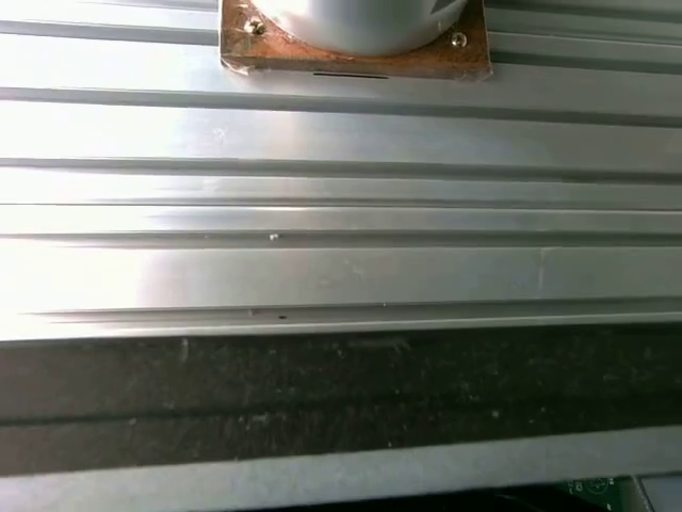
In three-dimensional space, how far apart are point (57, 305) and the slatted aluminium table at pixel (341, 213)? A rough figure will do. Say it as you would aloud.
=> Six inches.
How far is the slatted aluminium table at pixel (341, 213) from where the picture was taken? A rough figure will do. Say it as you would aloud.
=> Nine inches.
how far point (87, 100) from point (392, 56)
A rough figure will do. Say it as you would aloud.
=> Seven inches.
